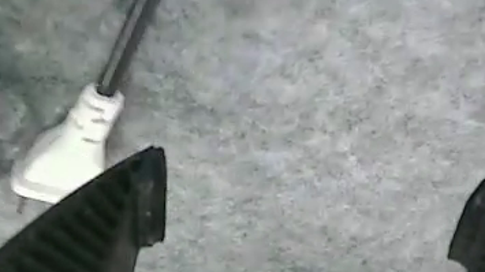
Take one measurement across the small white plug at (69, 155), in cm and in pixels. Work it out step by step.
Actual span ≈ 3.5 cm
Edges: (31, 197), (122, 99)
Apparent span = √((122 − 31)² + (197 − 99)²) = 134 px
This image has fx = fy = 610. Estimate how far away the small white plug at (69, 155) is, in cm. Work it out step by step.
Depth = focal length × actual span ÷ apparent span = 610 × 3.5 ÷ 134 = 15.9 cm
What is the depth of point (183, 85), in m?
0.16
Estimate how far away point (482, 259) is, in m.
0.10
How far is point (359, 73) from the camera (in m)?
0.16
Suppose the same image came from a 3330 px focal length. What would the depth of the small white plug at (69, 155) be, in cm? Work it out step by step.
Depth = focal length × actual span ÷ apparent span = 3330 × 3.5 ÷ 134 = 87.0 cm
